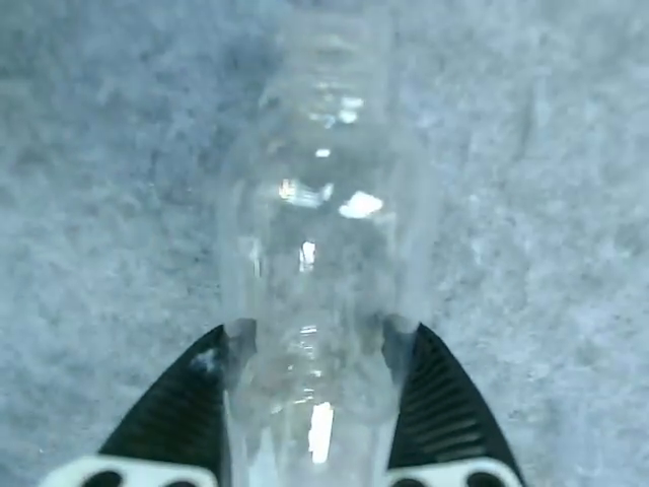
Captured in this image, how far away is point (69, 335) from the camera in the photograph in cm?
13.3

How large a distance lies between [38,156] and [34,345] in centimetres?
6.0

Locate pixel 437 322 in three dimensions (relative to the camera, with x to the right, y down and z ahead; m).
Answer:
(0.027, 0.021, 0.122)

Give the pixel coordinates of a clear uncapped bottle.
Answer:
[325,224]

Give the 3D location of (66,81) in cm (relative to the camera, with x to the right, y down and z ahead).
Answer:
(-5.9, -3.5, 10.0)

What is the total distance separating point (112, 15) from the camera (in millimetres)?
94

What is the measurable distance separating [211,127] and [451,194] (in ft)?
0.186

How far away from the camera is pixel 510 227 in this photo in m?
0.109

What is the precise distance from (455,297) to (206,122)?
75mm

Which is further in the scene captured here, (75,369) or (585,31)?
(75,369)

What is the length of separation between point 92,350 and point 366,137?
0.332 ft

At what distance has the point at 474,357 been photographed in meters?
0.127

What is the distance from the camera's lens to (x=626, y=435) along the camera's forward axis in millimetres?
136

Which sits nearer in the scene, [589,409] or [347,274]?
[347,274]

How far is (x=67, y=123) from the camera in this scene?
0.104 meters

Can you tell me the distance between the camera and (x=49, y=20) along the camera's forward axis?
9.5cm

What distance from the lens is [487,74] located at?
0.308ft

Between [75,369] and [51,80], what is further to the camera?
[75,369]
